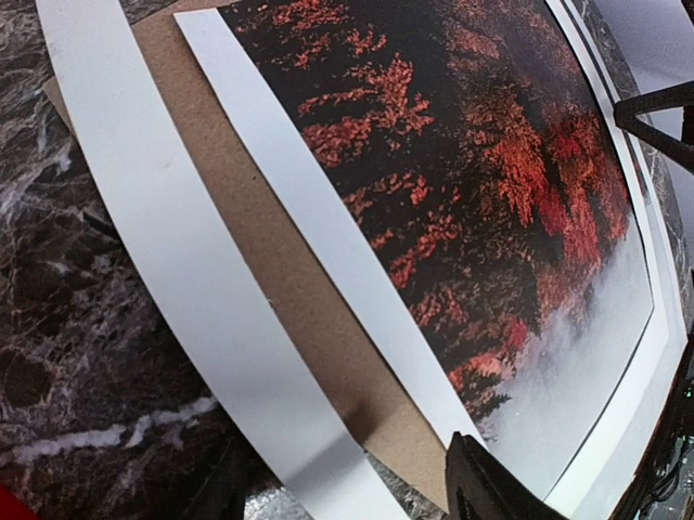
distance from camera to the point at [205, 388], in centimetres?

Roughly 9.4 centimetres.

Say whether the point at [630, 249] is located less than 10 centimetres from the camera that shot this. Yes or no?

No.

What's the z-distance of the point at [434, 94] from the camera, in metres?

It's about 0.130 metres away.

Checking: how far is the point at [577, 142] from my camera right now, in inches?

It's about 7.1 inches away.

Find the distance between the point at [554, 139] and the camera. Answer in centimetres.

Its depth is about 16.7 centimetres.

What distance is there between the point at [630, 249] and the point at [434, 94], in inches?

Just about 7.7 inches.

